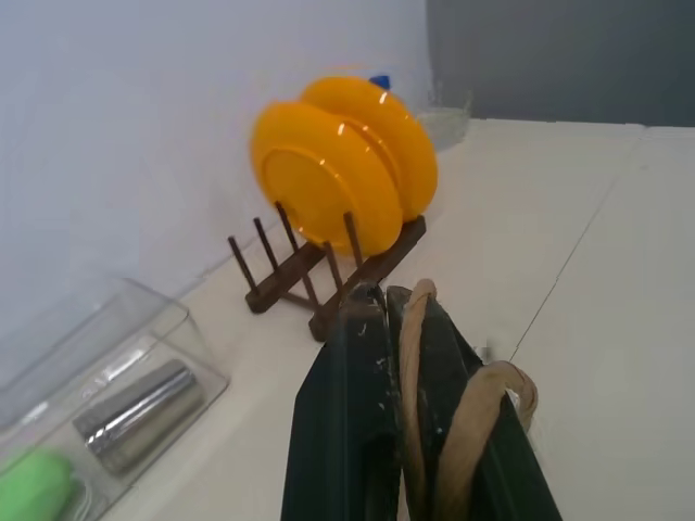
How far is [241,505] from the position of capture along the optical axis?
0.315m

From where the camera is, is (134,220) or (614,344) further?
(134,220)

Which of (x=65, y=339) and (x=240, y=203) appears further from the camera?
(x=240, y=203)

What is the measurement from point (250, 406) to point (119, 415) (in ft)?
0.351

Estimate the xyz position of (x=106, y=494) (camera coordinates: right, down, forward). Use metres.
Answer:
(-0.195, 0.187, 0.345)

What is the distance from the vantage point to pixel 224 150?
547mm

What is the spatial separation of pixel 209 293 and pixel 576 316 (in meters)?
0.406

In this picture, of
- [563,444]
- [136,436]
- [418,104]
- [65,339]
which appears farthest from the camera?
[418,104]

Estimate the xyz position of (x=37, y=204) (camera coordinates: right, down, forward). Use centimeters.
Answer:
(-30.6, -5.9, 42.0)

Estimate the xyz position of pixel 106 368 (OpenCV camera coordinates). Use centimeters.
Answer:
(-22.1, 9.6, 39.2)

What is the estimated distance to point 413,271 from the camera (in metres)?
0.475

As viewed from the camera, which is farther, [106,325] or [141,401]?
[106,325]

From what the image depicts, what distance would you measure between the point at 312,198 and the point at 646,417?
0.331 meters

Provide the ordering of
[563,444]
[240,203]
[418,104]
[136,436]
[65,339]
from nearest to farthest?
[563,444] < [136,436] < [65,339] < [240,203] < [418,104]

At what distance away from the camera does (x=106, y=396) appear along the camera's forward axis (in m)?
0.371

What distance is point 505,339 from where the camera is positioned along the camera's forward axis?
0.374 meters

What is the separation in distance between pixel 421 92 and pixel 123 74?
1.831 feet

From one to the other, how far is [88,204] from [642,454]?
532mm

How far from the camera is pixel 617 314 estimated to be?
36.5 cm

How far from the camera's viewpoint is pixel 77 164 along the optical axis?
0.436m

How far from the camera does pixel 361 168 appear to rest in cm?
38.2

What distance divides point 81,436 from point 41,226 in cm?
21.7

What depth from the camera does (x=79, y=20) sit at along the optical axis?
0.406 m
